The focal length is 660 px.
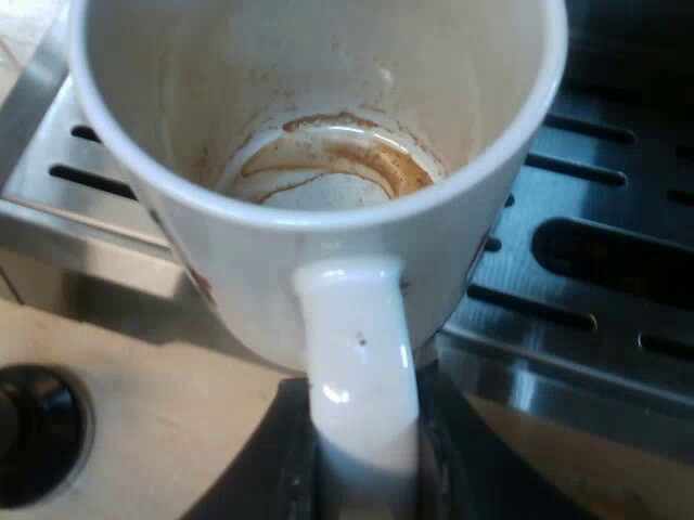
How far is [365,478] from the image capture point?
0.308ft

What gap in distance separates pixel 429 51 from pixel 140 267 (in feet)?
0.371

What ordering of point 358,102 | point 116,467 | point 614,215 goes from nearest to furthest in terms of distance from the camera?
point 358,102
point 614,215
point 116,467

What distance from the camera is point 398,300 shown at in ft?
0.339

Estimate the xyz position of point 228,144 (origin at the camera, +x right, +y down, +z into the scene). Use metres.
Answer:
(-0.033, -0.033, 0.172)

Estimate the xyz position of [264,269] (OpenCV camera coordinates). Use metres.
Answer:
(-0.015, 0.000, 0.107)

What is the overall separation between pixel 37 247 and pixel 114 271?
0.028m

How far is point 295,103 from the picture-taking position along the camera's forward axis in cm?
17.7

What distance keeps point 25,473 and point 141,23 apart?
0.169m

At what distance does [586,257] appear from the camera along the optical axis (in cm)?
20.2

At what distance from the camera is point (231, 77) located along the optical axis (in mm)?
160

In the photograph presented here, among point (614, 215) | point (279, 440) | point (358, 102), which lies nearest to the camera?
point (279, 440)

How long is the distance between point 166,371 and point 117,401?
2.0 cm

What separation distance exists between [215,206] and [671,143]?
0.173 m

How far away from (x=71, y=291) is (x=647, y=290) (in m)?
0.184

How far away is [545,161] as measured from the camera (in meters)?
0.215

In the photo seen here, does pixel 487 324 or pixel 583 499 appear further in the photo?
pixel 583 499

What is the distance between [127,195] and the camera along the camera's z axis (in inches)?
8.69

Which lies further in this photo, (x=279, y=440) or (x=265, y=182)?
(x=265, y=182)

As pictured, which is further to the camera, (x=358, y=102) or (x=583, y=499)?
(x=583, y=499)

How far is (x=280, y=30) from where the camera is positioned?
0.156 meters

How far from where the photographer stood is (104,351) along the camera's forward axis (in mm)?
256

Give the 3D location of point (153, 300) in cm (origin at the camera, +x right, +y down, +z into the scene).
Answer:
(-6.4, 0.9, 21.0)
